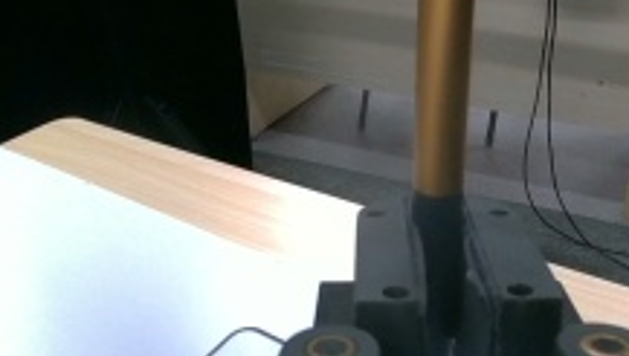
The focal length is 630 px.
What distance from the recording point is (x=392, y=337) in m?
0.066

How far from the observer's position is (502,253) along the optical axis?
74 millimetres

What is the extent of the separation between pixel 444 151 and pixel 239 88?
1.388m

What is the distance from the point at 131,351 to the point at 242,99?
1.142m

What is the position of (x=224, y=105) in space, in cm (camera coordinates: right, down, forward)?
(-20.1, -16.5, 148.8)

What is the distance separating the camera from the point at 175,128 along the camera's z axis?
1.593 m

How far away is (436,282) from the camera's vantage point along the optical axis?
8.4 cm

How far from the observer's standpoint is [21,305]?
40.2cm

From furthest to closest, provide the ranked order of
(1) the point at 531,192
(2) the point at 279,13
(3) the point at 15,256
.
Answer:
(2) the point at 279,13 → (1) the point at 531,192 → (3) the point at 15,256

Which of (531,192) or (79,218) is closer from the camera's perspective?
(79,218)

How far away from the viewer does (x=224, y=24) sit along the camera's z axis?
1.368 m

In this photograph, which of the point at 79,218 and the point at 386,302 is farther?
the point at 79,218

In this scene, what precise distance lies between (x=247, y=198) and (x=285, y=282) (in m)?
0.141

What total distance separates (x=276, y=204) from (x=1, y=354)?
0.708ft

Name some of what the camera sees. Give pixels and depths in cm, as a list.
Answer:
- makeup brush (444,50): 7.8 cm

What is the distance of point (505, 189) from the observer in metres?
1.655

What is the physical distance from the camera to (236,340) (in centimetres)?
21.0

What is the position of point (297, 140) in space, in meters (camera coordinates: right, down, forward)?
(-0.050, -0.119, 2.049)
